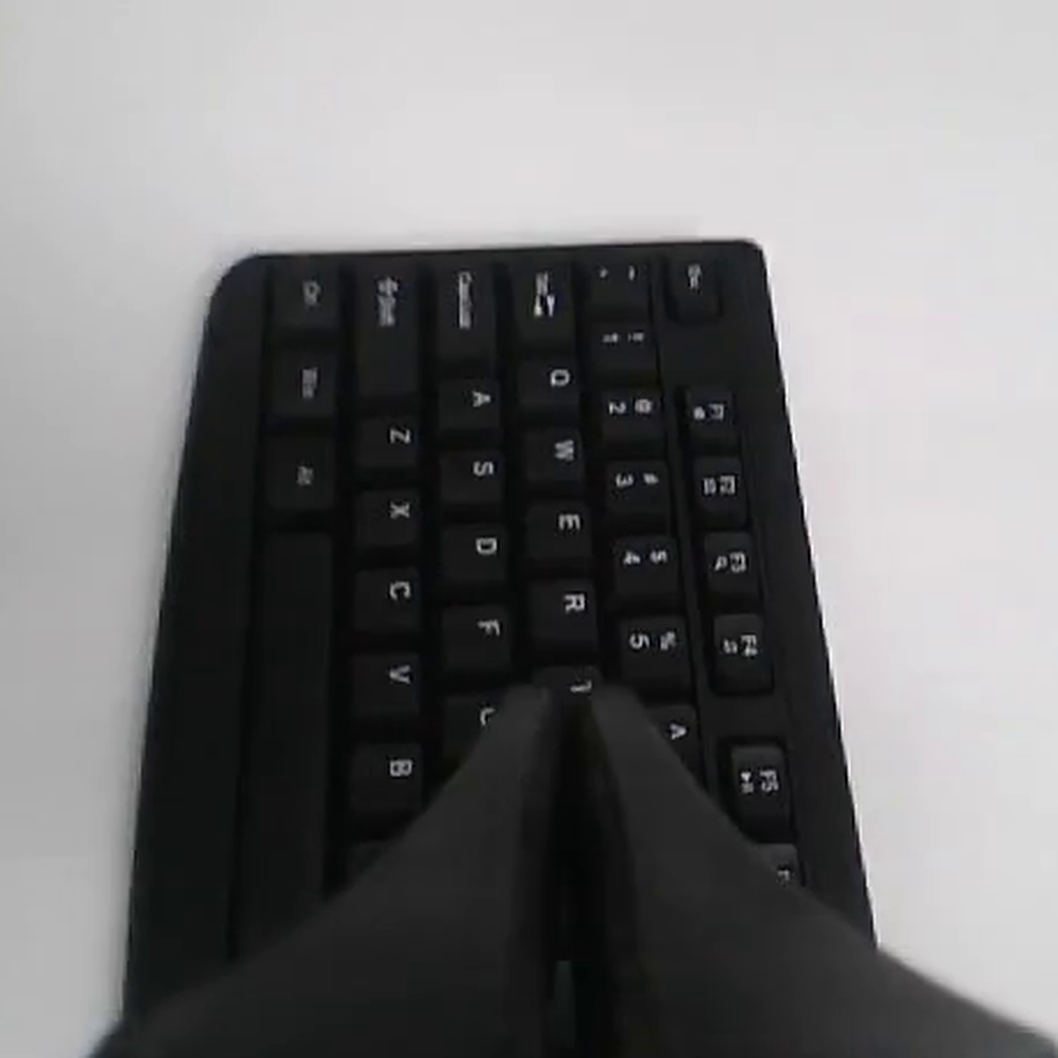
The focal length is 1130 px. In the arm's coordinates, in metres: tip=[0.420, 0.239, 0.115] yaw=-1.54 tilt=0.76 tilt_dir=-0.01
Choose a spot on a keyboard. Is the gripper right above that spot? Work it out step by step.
Keyboard: pixel (479, 472)
Going straight down, the gripper lands at: (522, 909)
Gap right in the image ≈ -0.012 m
Gap up in the image ≈ 0.092 m
Image right, in the arm's axes = (cos(yaw), sin(yaw)) = (cos(-1.54), sin(-1.54)) = (0.031, -1.000)
Image up, in the arm's axes = (-sin(yaw), cos(yaw)) = (1.000, 0.031)
Move = gap right * image right + gap up * image up = -0.012 * (0.031, -1.000) + 0.092 * (1.000, 0.031) = (0.092, 0.015) m
New position = tip + move = (0.420, 0.239) + (0.092, 0.015) = (0.512, 0.254) m
Length of the move = sqrt(0.092^2 + 0.015^2) = 0.093 m
Lined up (within 0.02 m)? 0.093 >= 0.02, so no
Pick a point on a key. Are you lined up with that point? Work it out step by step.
Key: pixel (742, 657)
Going straight down, the gripper lands at: (522, 909)
Gap right in the image ≈ 0.046 m
Gap up in the image ≈ 0.051 m
Image right, in the arm's axes = (cos(yaw), sin(yaw)) = (cos(-1.54), sin(-1.54)) = (0.031, -1.000)
Image up, in the arm's axes = (-sin(yaw), cos(yaw)) = (1.000, 0.031)
Move = gap right * image right + gap up * image up = 0.046 * (0.031, -1.000) + 0.051 * (1.000, 0.031) = (0.052, -0.044) m
New position = tip + move = (0.420, 0.239) + (0.052, -0.044) = (0.472, 0.195) m
Length of the move = sqrt(0.052^2 + (-0.044)^2) = 0.068 m
Lined up (within 0.02 m)? 0.068 >= 0.02, so no
